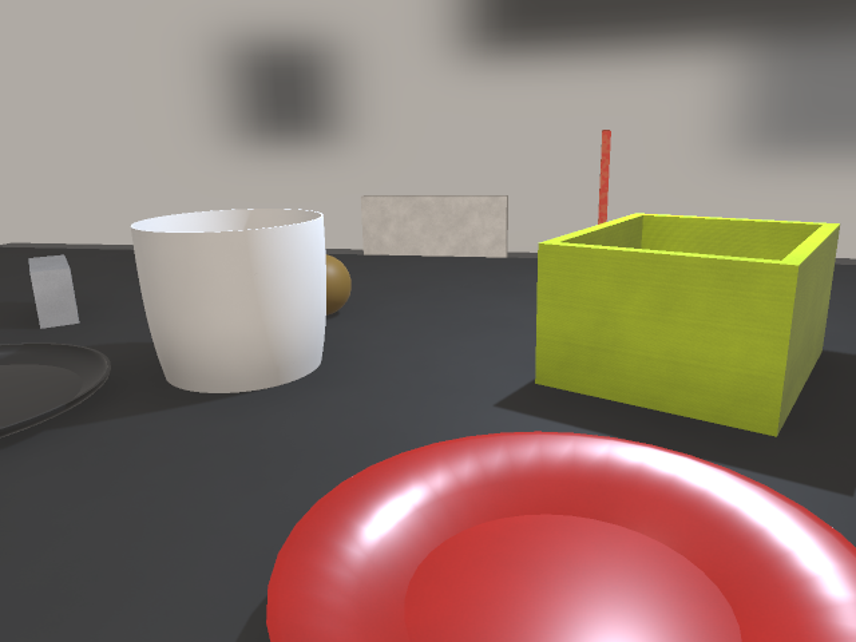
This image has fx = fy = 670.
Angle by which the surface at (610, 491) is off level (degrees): 26
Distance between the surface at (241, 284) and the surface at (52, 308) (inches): 9.0
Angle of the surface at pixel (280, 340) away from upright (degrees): 6
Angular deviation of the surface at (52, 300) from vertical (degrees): 0
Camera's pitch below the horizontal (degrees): 16
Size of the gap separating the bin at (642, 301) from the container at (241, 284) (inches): 4.6
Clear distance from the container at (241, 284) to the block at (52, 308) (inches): 5.1
